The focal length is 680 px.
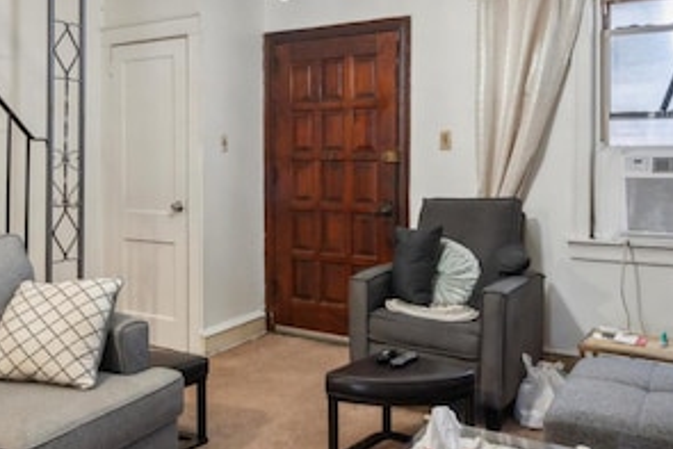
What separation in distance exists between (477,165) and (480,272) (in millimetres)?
758

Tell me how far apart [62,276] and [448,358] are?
2359 mm

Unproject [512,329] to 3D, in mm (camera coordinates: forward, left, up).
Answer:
(3313, -796, -468)

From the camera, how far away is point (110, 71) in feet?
14.6

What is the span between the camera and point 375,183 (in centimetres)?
452

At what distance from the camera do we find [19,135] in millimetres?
3868

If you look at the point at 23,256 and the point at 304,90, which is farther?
the point at 304,90

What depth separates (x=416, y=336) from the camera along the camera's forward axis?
3425 millimetres

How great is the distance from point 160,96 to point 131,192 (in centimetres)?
70

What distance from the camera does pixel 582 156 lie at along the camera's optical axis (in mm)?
3963

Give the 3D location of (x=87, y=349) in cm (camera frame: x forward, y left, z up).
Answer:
(237, 89, -44)

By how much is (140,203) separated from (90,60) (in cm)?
107

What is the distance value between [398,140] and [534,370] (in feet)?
5.45

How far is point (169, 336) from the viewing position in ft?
14.7

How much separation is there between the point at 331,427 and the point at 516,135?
208 cm

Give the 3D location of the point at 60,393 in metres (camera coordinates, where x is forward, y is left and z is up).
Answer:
(2.28, 0.94, -0.57)

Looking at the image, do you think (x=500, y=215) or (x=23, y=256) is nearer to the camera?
(x=23, y=256)

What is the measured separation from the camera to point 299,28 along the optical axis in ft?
15.2

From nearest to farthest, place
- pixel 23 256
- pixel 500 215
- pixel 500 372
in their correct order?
pixel 23 256
pixel 500 372
pixel 500 215

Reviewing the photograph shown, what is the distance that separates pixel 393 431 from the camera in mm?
3225

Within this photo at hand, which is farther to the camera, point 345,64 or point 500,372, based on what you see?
point 345,64

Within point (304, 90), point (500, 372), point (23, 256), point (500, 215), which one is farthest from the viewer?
point (304, 90)

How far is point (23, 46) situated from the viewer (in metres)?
3.95
